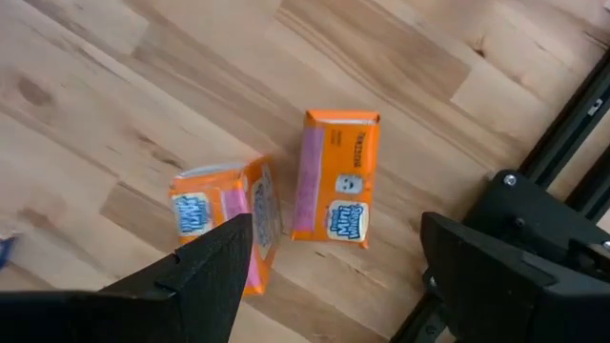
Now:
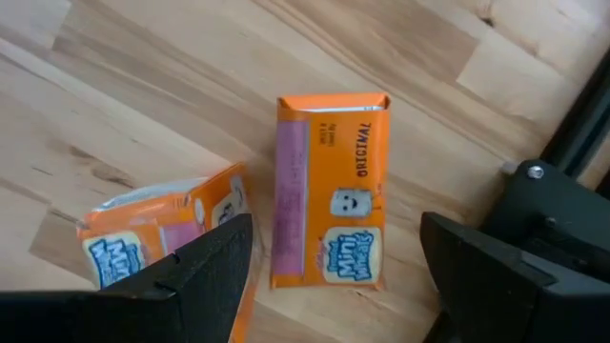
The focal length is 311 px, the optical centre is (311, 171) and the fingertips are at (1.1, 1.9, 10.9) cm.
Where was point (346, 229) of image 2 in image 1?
[345, 202]
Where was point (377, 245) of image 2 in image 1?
[365, 215]
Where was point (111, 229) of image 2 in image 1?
[189, 190]
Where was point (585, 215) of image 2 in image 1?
[551, 220]
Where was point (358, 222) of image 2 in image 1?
[353, 198]
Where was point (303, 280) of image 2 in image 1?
[313, 236]
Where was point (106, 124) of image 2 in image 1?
[166, 117]
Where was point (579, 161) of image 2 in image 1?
[549, 174]
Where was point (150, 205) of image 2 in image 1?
[215, 176]
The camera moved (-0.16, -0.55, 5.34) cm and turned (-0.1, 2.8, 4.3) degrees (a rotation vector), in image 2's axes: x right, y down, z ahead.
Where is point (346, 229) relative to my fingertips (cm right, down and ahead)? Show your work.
In image 1: (345, 202)
Lens distortion: small
Without the rotation = (345, 202) rotated by (0.1, -2.8, -4.3) degrees = (332, 199)
Disparity in y = 199 - 229 = -30 px
Pixels from centre = 199 - 171 = 28 px
Depth = (focal length × move down - pixels from centre × move ahead) / disparity = (311 × (-0.55) - 28 × 5.34) / (-30) = (-171.05 - 149.52) / (-30) = -320.57 / (-30) = 10.7 cm
Right of the camera = (x - centre x) × depth / focal length = (346 - 311) × 10.7 / 311 = 1.2 cm
Down from the camera = (y - centre y) × depth / focal length = (229 - 171) × 10.7 / 311 = 2.0 cm
Offset = (right, down, depth) - fingertips = (1.2, 2.0, 10.7) - (1.1, 1.9, 10.9) = (0.1, 0.1, -0.2) cm
Between the fingers? yes
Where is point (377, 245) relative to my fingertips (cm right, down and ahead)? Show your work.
In image 1: (365, 215)
Lens distortion: small
Without the rotation = (365, 215) rotated by (0.1, -2.8, -4.3) degrees = (353, 211)
Disparity in y = 211 - 245 = -34 px
Pixels from centre = 211 - 171 = 40 px
Depth = (focal length × move down - pixels from centre × move ahead) / disparity = (311 × (-0.55) - 40 × 5.34) / (-34) = (-171.05 - 213.6) / (-34) = -384.65 / (-34) = 11.3 cm
Right of the camera = (x - centre x) × depth / focal length = (377 - 311) × 11.3 / 311 = 2.4 cm
Down from the camera = (y - centre y) × depth / focal length = (245 - 171) × 11.3 / 311 = 2.7 cm
Offset = (right, down, depth) - fingertips = (2.4, 2.7, 11.3) - (1.1, 1.9, 10.9) = (1.3, 0.8, 0.4) cm
Between the fingers? yes
